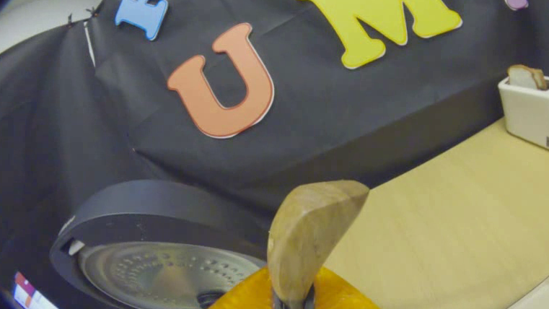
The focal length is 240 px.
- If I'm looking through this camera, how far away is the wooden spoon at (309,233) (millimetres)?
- Looks like 86 mm.
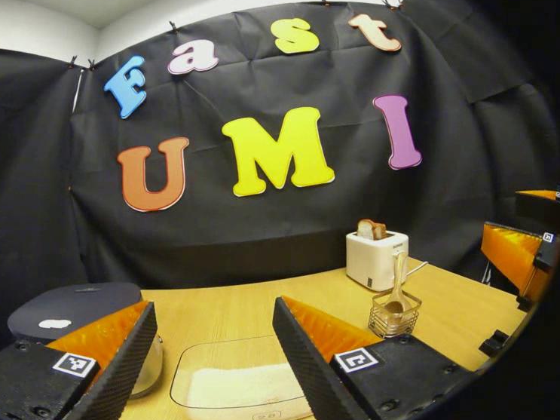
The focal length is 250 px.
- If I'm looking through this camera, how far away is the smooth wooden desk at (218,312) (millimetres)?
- Looks like 564 mm.
